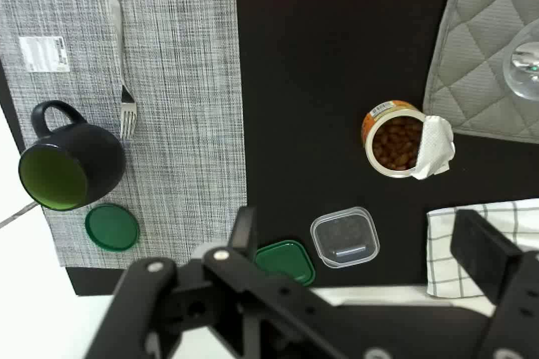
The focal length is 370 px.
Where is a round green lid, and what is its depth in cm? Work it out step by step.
Pixel: (112, 227)
Edge pixels: (93, 208), (131, 247)
Apparent size = sqrt((131 - 93)^2 + (247 - 208)^2) = 54 px
Actual size ≈ 8.7 cm
Depth = focal length * actual size / apparent size = 370 * 8.7 / 54 = 59.6 cm
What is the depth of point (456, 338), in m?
0.084
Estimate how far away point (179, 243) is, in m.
0.596
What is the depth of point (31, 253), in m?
0.643
